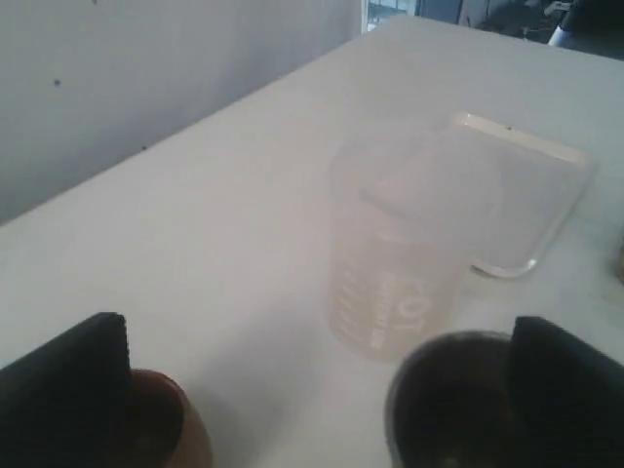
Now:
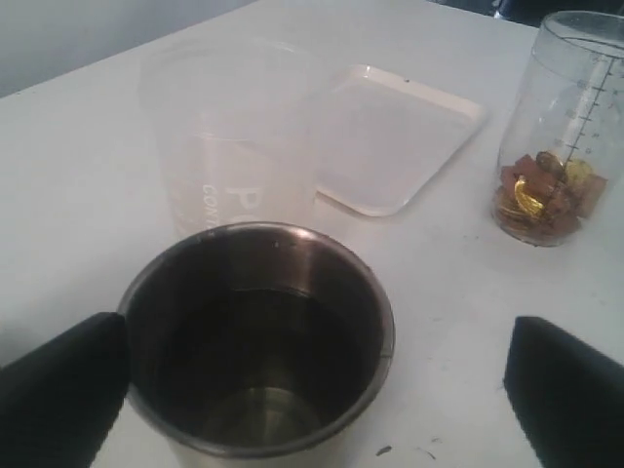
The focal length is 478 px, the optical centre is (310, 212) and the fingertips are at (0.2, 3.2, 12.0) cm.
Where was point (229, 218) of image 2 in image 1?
[400, 302]
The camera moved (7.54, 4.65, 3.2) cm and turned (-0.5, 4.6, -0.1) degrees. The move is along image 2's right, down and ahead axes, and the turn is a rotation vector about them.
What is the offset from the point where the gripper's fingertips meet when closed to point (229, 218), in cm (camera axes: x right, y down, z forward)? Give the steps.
In image 1: (400, 302)
Lens distortion: small
Without the rotation = (400, 302) rotated by (0.5, -4.6, 0.1) degrees = (361, 297)
Disparity in x = 361 - 229 = 132 px
Pixels from centre = 361 - 310 = 51 px
Depth = (focal length × move right - pixels from centre × move ahead) / disparity = (478 × 7.54 - 51 × 3.2) / 132 = (3604.12 - 163.2) / 132 = 3440.92 / 132 = 26.1 cm
Right of the camera = (x - centre x) × depth / focal length = (229 - 310) × 26.1 / 478 = -4.4 cm
Down from the camera = (y - centre y) × depth / focal length = (218 - 212) × 26.1 / 478 = 0.3 cm
Offset = (right, down, depth) - fingertips = (-4.4, 0.3, 26.1) - (0.2, 3.2, 12.0) = (-4.6, -2.9, 14.1) cm
Between the fingers? no
